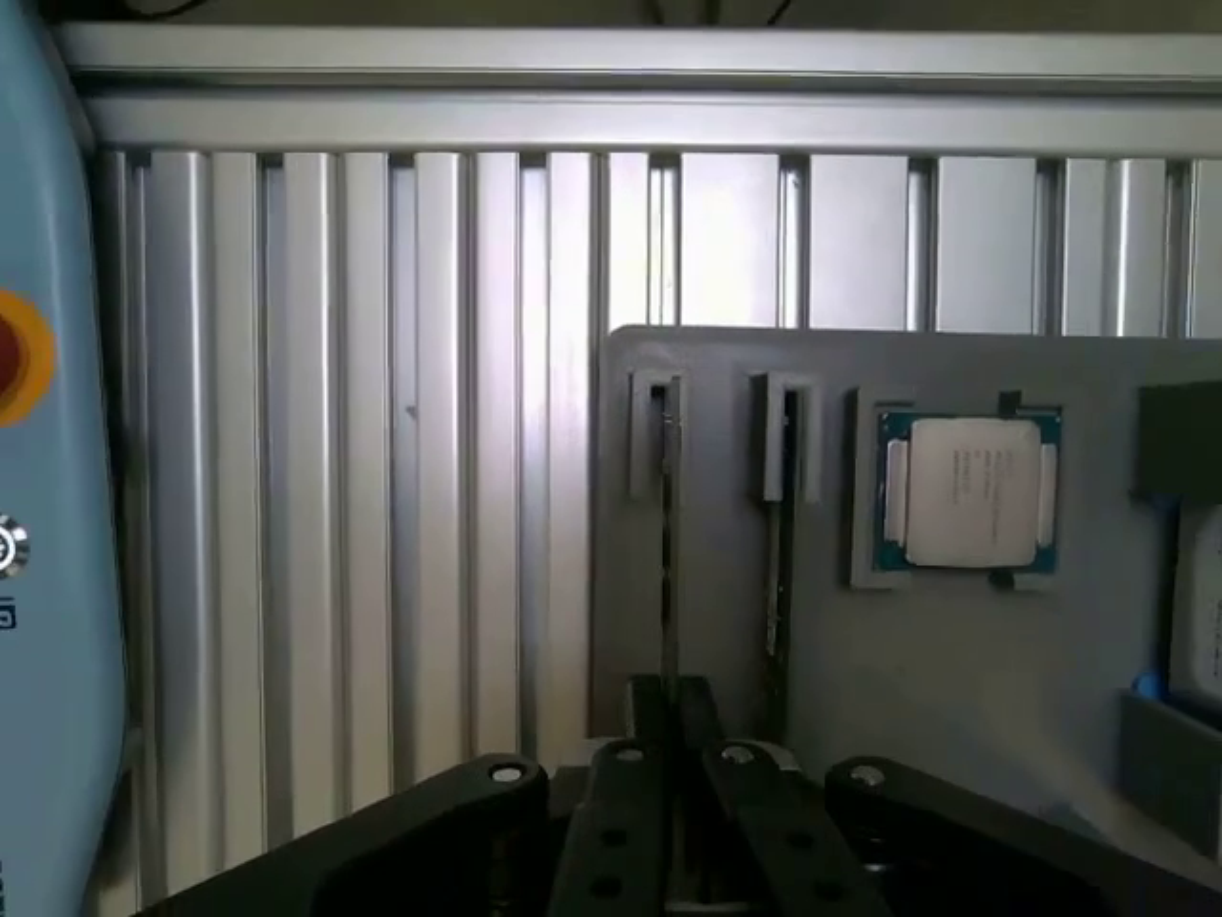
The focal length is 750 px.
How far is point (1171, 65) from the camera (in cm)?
22.6
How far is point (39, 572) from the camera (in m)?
0.195
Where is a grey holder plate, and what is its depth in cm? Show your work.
Position in the image: (965, 679)
Edge pixels: (597, 562), (1160, 583)
Span in the image = sqrt((1160 - 597)^2 + (583 - 562)^2) = 563 px
Physical span: about 17.1 cm
Depth = focal length * physical span / span in the image = 750 * 17.1 / 563 = 22.8 cm
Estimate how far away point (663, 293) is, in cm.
23.2
